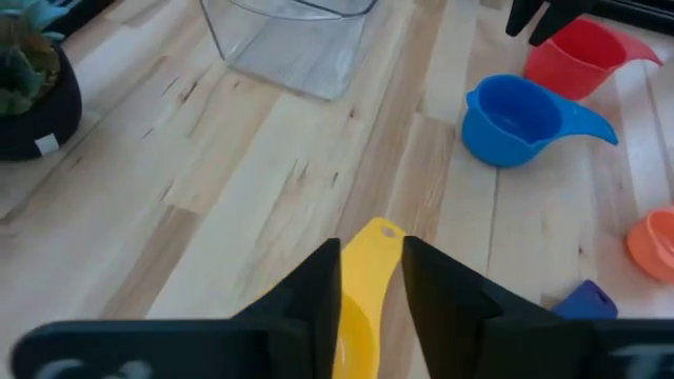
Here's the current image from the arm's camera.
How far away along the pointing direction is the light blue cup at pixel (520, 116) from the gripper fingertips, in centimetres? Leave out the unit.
24.4
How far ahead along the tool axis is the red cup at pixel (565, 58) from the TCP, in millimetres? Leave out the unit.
268
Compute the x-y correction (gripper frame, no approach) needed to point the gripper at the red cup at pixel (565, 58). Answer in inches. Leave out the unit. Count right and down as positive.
+8.4, -2.6
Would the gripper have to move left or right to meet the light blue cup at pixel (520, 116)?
right
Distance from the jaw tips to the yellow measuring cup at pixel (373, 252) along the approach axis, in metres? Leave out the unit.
0.099
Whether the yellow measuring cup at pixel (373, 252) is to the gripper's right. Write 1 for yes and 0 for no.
1
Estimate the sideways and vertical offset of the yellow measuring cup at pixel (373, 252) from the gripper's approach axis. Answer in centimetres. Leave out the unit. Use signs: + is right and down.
+1.1, +5.6
